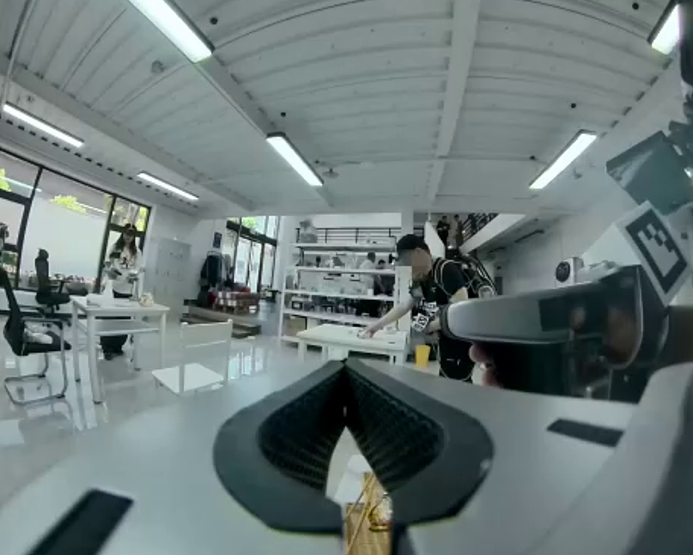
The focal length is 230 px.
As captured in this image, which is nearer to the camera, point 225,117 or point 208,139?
point 225,117

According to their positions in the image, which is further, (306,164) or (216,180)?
(216,180)

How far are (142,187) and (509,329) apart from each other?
574.8 centimetres

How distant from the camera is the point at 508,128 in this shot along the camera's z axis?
183.1 centimetres

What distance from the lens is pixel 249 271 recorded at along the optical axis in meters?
5.50

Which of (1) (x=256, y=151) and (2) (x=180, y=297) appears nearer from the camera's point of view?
(1) (x=256, y=151)

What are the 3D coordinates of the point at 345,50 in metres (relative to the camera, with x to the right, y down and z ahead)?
(0.008, -1.697, 1.230)

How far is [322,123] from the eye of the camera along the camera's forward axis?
212.6 cm

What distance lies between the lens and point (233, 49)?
113.5 cm

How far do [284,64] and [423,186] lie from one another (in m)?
2.79

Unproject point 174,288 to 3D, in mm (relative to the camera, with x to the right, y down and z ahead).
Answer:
(-3795, 334, 4348)

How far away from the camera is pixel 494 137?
2.03 metres

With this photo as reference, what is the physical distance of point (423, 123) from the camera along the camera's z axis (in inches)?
79.68

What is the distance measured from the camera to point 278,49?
3.919 feet

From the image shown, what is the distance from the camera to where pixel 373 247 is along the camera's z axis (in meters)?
3.64

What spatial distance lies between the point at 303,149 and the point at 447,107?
181.0 cm

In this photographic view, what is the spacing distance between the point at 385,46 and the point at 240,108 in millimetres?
1369

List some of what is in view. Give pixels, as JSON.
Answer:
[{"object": "snack bags", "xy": [380, 511]}]
